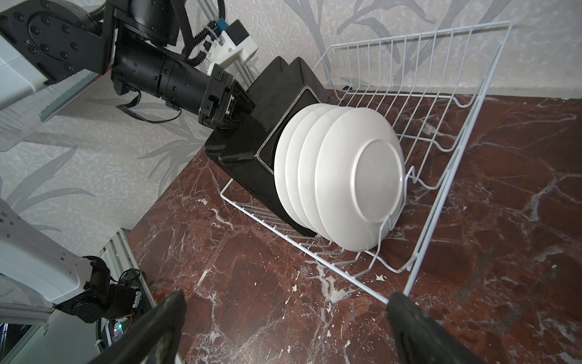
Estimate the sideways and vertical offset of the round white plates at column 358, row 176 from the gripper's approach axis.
Right by 4.1 in and down by 1.1 in
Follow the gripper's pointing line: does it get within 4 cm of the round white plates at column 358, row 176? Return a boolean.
False
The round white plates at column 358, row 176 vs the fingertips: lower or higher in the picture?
Higher
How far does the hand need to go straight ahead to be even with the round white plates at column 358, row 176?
7.3 in
